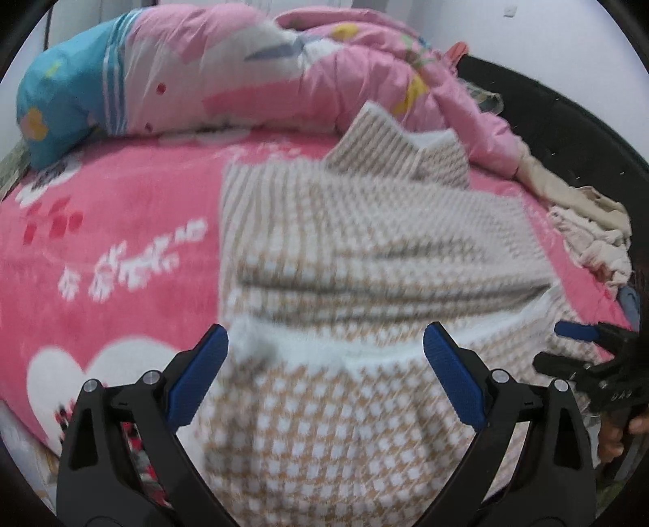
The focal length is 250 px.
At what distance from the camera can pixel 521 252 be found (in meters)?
0.257

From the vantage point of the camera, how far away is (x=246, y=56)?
11.37 inches

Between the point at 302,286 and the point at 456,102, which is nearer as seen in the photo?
the point at 302,286

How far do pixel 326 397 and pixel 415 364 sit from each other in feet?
0.211

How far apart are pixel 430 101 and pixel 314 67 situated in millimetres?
253

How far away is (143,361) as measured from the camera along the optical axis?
133 mm

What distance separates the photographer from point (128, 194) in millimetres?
244

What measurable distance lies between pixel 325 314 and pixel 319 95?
372 mm

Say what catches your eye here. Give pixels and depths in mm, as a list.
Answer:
- sweater (364, 243): 213 mm
- pink blanket (113, 227): 207 mm
- bunched pink quilt (252, 76): 316 mm

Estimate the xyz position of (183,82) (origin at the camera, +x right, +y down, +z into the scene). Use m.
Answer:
(-0.243, -0.301, 0.294)

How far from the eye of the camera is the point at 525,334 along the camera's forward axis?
174 millimetres

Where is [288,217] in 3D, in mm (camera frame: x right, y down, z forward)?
(-33, -35, 212)

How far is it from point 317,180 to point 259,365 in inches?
7.05

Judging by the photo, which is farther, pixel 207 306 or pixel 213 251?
pixel 213 251

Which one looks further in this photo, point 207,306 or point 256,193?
point 256,193

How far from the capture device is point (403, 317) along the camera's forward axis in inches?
7.40

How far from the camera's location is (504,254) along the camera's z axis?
0.815 ft

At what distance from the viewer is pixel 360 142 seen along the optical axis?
0.994 feet
